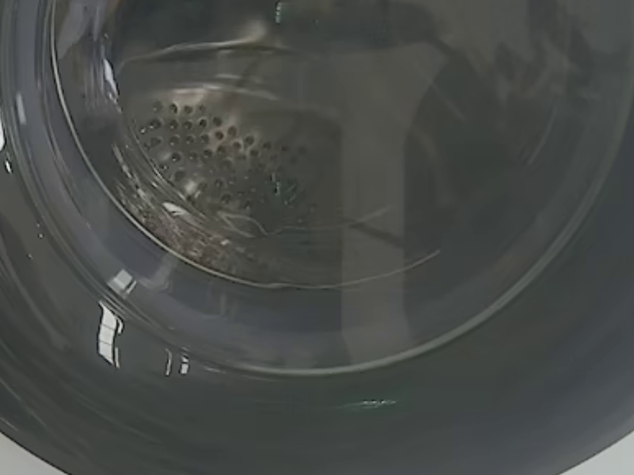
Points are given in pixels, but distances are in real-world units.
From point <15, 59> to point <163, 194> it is 9.8cm.
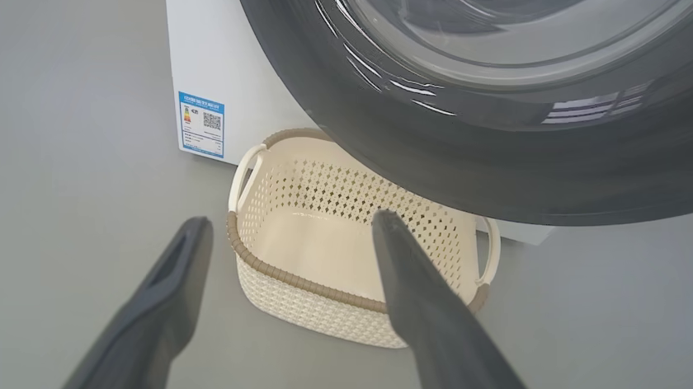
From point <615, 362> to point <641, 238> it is 28.2cm.
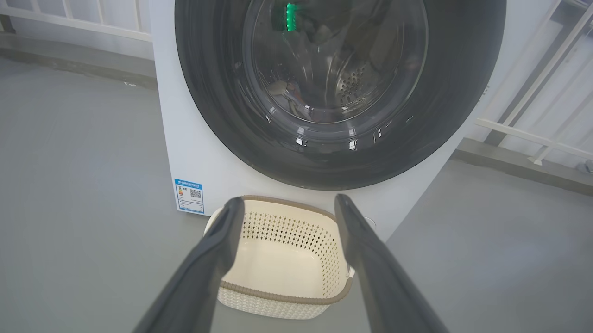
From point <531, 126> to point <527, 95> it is 22.0cm.
